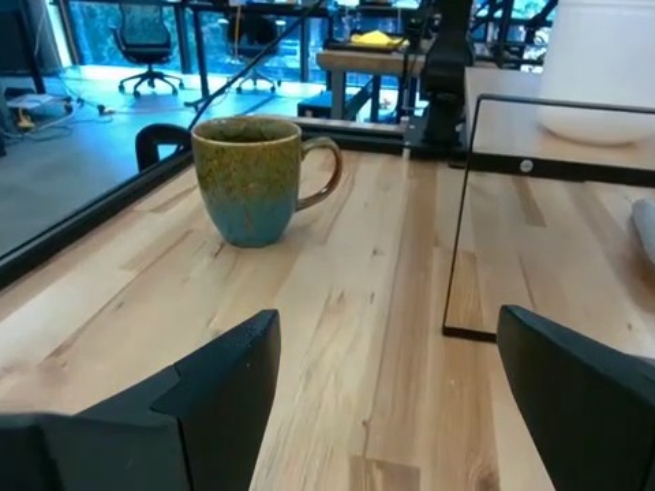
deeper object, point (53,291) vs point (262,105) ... point (262,105)
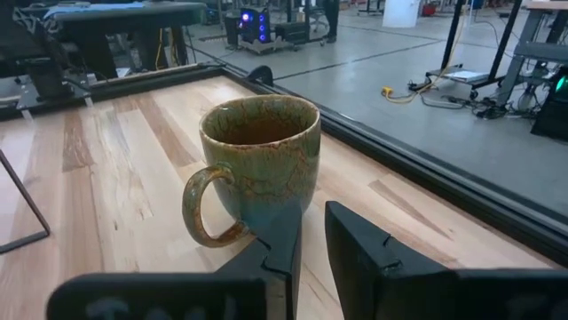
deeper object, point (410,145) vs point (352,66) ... point (352,66)
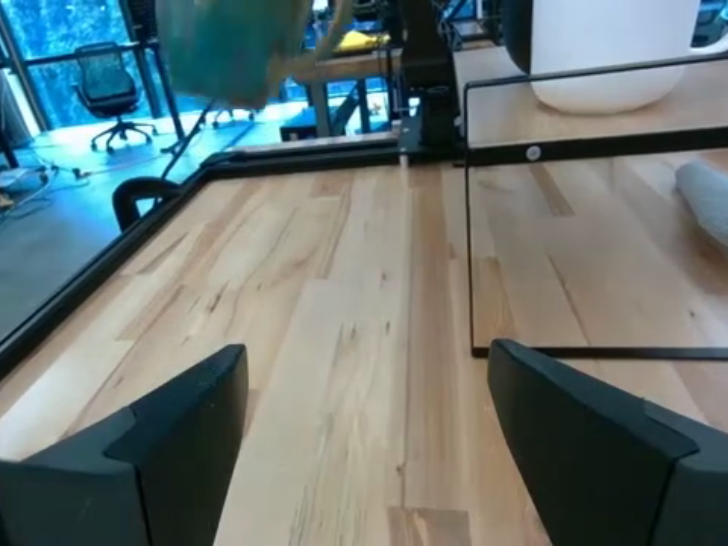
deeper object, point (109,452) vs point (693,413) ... point (693,413)
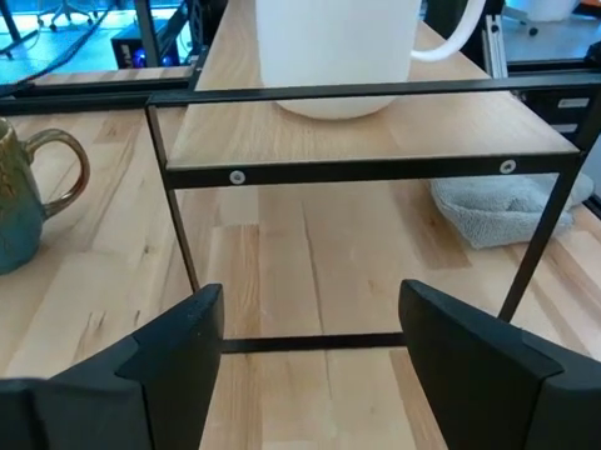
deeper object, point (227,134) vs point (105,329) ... point (105,329)
